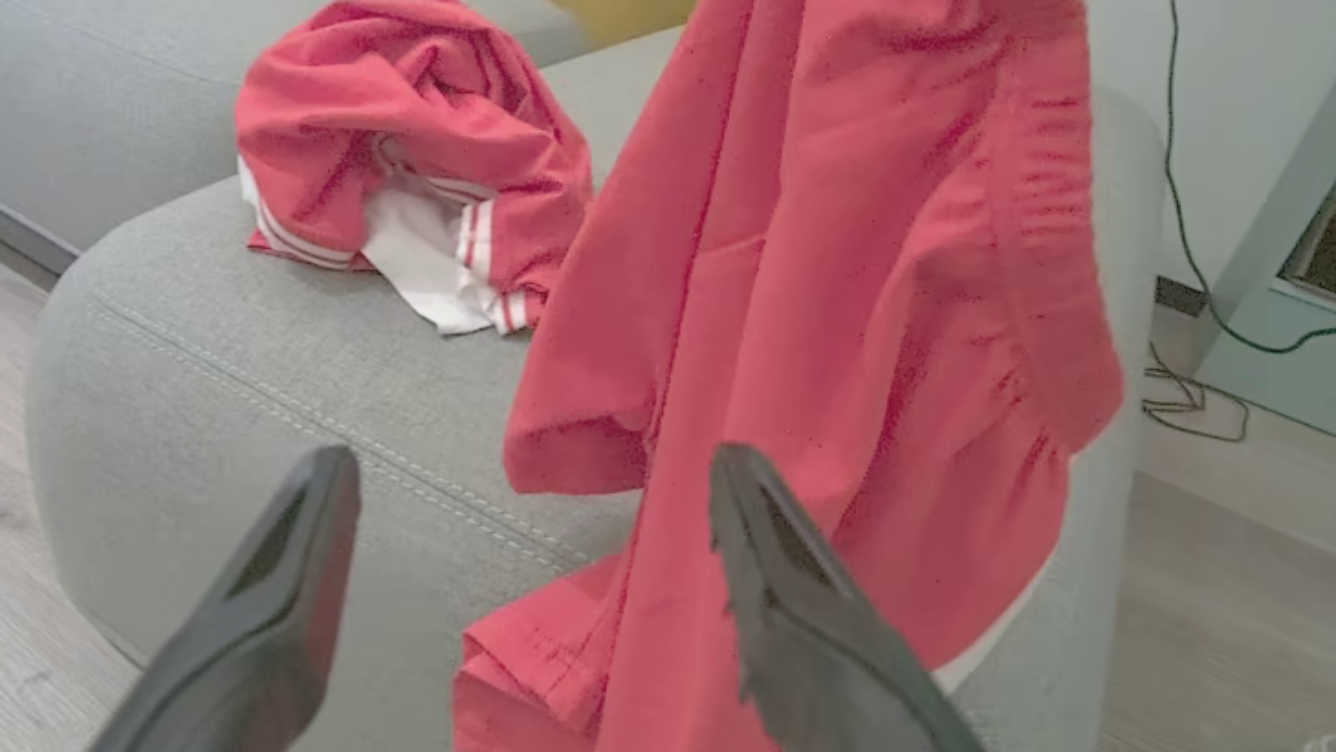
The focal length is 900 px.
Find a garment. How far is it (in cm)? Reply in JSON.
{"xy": [411, 147], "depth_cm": 41.4}
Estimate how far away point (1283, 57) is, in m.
1.177
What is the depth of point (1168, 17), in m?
1.226
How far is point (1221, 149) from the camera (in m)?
1.257
